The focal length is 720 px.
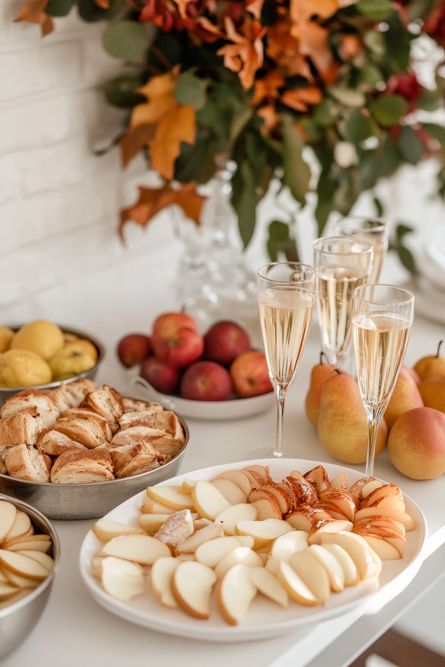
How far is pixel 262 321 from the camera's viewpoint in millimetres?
859

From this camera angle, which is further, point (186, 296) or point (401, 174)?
point (401, 174)

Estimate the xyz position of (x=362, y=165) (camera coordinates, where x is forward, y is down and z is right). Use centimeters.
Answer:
(137, -32, 27)

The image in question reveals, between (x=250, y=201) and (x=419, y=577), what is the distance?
683 millimetres

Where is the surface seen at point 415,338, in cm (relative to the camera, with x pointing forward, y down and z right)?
(134, 1, 36)

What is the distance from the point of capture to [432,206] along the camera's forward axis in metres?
2.24

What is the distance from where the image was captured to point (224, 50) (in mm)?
1091

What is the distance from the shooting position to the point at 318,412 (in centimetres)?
101

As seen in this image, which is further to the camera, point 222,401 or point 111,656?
point 222,401

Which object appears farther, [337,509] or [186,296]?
[186,296]

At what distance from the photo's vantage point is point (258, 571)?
2.19 feet

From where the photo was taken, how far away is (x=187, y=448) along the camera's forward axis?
3.28 ft

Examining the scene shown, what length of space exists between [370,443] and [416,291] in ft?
2.37

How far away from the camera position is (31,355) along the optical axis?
1.05m

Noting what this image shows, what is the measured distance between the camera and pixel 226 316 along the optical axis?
4.58 ft

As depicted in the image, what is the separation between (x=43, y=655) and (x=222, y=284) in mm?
910

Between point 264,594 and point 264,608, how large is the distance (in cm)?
1

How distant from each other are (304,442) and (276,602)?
384 mm

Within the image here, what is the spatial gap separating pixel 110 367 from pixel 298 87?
1.93ft

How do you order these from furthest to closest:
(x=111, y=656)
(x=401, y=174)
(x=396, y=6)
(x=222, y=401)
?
(x=401, y=174) > (x=396, y=6) > (x=222, y=401) > (x=111, y=656)

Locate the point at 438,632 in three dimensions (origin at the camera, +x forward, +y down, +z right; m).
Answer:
(1.17, 0.49, 0.35)

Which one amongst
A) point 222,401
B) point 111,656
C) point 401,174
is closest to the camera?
point 111,656

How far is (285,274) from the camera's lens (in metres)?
0.88
